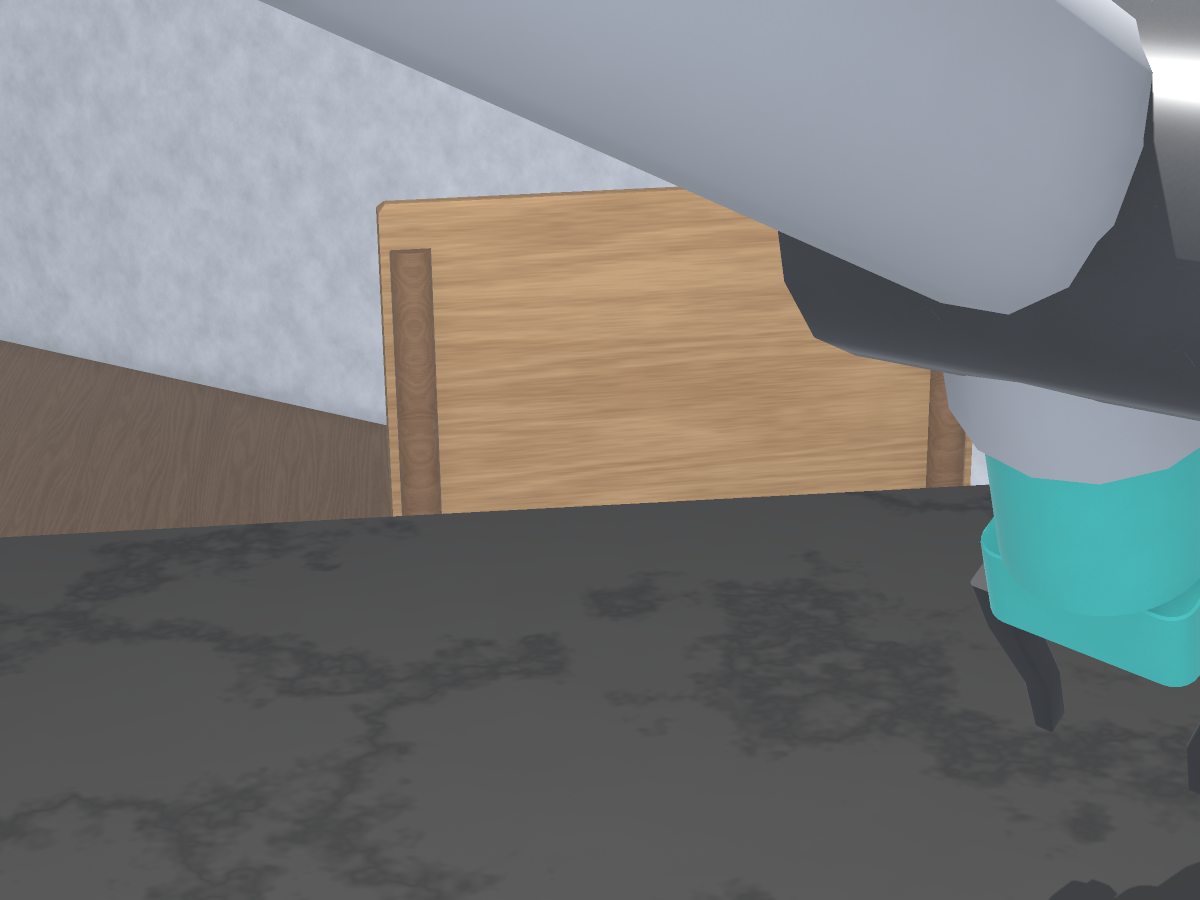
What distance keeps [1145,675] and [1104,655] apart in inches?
0.55

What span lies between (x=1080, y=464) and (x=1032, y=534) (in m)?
0.050

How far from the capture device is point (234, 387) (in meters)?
3.842

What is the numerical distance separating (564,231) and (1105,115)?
93.1 cm

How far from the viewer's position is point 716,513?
45.75 inches

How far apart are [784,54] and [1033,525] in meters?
0.258

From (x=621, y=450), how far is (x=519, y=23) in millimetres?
1093

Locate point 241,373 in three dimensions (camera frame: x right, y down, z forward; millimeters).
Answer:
(-678, -145, 3820)

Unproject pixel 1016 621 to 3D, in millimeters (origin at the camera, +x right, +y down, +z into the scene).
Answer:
(134, 55, 648)

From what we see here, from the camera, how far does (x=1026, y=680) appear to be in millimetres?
703

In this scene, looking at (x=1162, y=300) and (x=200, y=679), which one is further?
(x=200, y=679)

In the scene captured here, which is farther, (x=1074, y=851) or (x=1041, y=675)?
(x=1074, y=851)

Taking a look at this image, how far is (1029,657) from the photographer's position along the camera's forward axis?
0.691m

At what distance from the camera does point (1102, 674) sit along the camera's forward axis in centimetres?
95.2

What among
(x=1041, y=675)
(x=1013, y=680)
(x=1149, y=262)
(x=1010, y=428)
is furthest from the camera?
(x=1013, y=680)

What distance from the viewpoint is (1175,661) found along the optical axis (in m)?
0.612

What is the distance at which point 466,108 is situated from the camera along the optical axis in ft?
10.938

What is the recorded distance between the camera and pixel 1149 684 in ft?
3.088

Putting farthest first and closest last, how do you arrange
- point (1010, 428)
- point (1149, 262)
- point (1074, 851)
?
point (1074, 851), point (1010, 428), point (1149, 262)

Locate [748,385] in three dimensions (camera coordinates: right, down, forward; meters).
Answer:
(0.104, -0.045, 1.419)

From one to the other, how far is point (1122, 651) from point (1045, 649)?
0.241 feet

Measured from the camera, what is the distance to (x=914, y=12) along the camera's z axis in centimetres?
38.0

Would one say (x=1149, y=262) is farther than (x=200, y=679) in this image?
No
